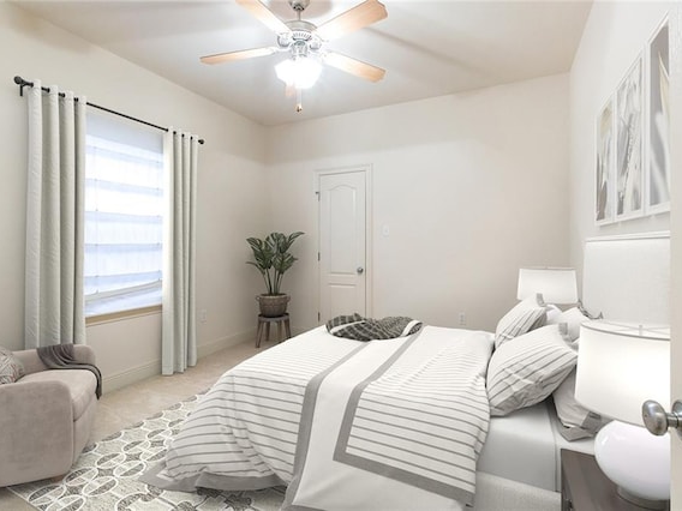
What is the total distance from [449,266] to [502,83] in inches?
75.9

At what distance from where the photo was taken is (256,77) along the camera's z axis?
11.7ft

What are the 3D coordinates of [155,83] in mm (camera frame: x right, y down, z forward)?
(-1730, -1611, 3530)

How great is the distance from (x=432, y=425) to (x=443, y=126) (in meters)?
3.38

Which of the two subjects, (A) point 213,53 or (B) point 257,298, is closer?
(A) point 213,53

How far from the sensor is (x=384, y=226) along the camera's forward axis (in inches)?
172

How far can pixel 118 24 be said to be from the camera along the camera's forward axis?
2767 mm

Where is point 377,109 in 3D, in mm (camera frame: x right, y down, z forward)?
(432, -1704, 4341)

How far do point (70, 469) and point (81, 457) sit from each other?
169mm

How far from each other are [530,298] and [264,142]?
3.85 m

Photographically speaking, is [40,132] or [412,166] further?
[412,166]

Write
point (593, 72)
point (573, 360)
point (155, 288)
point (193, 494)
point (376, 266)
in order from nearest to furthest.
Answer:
point (573, 360) → point (193, 494) → point (593, 72) → point (155, 288) → point (376, 266)

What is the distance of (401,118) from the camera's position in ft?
13.8

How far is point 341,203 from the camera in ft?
15.1

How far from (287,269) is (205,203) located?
1300mm

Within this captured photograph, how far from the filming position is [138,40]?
9.72 feet

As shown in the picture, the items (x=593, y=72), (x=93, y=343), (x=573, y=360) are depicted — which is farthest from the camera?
(x=93, y=343)

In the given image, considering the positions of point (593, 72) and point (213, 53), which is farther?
point (213, 53)

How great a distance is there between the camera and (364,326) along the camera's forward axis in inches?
107

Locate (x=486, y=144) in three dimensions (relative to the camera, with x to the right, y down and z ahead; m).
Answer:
(1.51, -1.15, 3.82)

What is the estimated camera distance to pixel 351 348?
92.2 inches

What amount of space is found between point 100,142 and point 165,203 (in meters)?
0.71

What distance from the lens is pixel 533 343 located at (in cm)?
159
